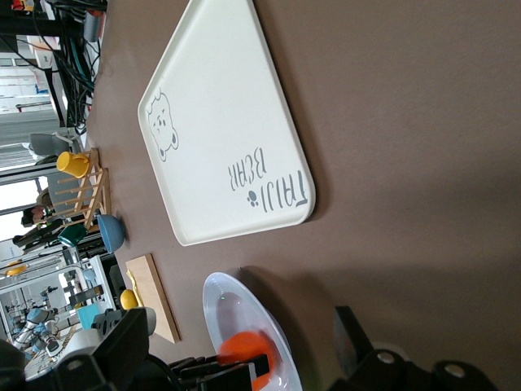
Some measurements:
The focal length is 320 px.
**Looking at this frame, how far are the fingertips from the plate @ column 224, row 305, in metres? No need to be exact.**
0.31

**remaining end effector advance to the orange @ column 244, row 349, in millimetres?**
203

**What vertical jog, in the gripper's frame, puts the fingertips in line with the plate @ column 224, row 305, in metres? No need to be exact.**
0.13 down

